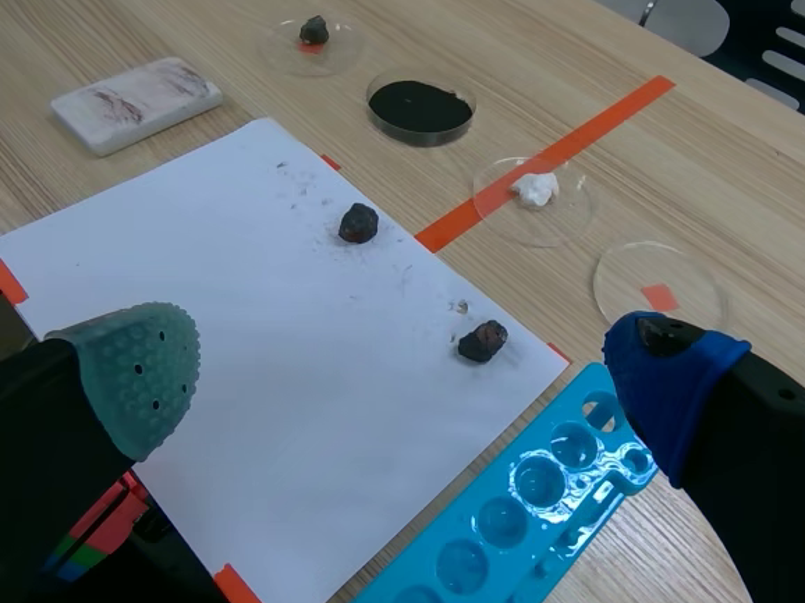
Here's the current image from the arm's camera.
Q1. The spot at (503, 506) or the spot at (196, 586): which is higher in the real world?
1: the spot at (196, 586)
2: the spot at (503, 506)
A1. 2

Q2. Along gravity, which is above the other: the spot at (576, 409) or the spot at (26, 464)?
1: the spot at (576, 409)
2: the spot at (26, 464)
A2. 2

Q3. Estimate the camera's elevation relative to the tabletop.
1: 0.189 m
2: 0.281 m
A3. 2

